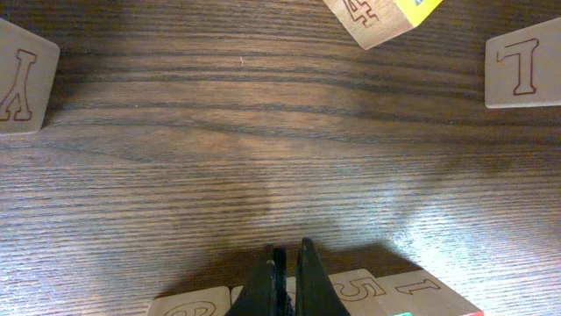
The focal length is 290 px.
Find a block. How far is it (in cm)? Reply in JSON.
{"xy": [522, 53], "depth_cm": 10.9}
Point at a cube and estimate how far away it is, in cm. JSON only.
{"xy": [377, 20], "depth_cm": 9.4}
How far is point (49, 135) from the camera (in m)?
0.09
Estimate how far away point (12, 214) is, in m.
0.10
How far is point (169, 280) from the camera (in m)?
0.11
